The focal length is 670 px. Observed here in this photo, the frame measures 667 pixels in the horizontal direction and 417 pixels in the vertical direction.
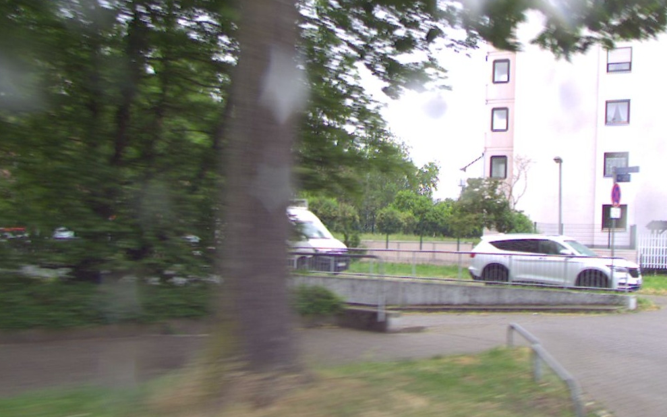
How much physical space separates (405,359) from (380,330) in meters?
3.13

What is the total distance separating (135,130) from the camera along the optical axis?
11199 millimetres

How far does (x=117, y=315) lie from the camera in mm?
8957

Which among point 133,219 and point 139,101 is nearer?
point 133,219

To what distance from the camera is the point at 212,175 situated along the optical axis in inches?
570

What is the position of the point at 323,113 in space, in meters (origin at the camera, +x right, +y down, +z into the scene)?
(-0.16, -1.51, 11.30)

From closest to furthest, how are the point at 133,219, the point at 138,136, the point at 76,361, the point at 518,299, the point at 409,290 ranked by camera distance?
the point at 76,361
the point at 133,219
the point at 138,136
the point at 518,299
the point at 409,290

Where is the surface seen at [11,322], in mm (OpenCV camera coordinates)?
(-3925, 1348, 8173)

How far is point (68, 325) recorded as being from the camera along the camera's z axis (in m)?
8.57

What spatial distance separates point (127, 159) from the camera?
33.6 feet

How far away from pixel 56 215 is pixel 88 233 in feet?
2.06

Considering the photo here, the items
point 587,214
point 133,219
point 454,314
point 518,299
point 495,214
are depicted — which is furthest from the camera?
point 587,214

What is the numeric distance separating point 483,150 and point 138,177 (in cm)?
3240

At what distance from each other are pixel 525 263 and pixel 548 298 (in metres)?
2.20

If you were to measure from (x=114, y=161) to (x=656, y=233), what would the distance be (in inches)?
1111

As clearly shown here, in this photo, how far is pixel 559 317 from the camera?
13673 mm

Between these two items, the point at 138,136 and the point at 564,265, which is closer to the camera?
the point at 138,136

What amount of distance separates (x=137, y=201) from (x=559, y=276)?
12606mm

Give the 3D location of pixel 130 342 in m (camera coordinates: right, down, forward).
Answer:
(-2.59, 1.65, 8.52)

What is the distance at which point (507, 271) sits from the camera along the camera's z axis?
1933 cm

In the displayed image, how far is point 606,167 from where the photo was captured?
119 feet

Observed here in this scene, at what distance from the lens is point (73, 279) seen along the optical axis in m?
10.4
